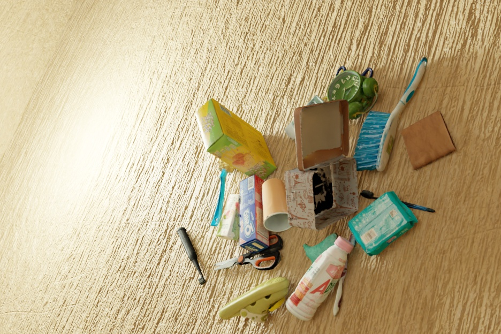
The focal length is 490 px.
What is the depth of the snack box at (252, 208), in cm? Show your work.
Opposite edges: (254, 175), (254, 251)
True size across the view ≈ 19.7 cm
Apparent size = 251 - 175 = 76 px
Distance = focal length · true size / apparent size = 490 · 19.7 / 76 = 127.0 cm
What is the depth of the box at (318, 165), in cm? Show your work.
Opposite edges: (313, 103), (325, 227)
True size across the view ≈ 27.1 cm
Apparent size = √((325 - 313)² + (227 - 103)²) = 125 px
Distance = focal length · true size / apparent size = 490 · 27.1 / 125 = 106.2 cm
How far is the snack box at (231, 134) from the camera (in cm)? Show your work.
Opposite edges: (195, 113), (275, 170)
True size across the view ≈ 26.1 cm
Apparent size = √((275 - 195)² + (170 - 113)²) = 98 px
Distance = focal length · true size / apparent size = 490 · 26.1 / 98 = 130.5 cm
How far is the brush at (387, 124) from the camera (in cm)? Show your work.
Opposite edges: (423, 57), (376, 171)
True size across the view ≈ 29.1 cm
Apparent size = √((423 - 376)² + (171 - 57)²) = 123 px
Distance = focal length · true size / apparent size = 490 · 29.1 / 123 = 115.9 cm
